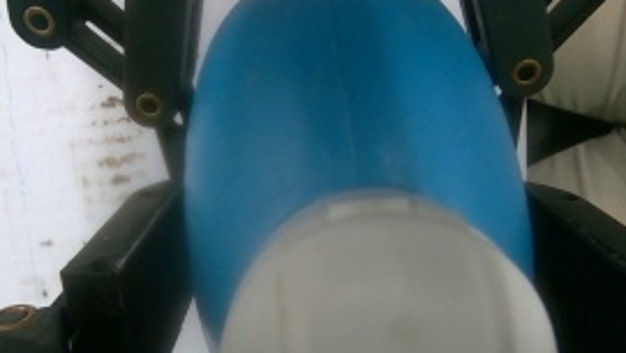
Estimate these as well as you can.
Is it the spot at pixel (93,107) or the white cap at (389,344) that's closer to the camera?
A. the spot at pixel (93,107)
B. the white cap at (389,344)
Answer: B
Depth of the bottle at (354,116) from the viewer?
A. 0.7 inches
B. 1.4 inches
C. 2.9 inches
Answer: C
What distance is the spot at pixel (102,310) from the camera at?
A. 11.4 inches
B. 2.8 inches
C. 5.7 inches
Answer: B
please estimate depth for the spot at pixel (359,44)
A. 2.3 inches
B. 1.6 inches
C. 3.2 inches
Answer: C
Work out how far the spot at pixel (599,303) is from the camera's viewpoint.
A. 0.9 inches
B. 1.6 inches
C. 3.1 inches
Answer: C
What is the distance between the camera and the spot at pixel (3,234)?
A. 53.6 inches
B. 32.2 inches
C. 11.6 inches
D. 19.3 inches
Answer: C
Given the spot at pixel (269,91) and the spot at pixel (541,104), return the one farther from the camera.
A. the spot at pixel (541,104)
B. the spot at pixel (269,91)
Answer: A
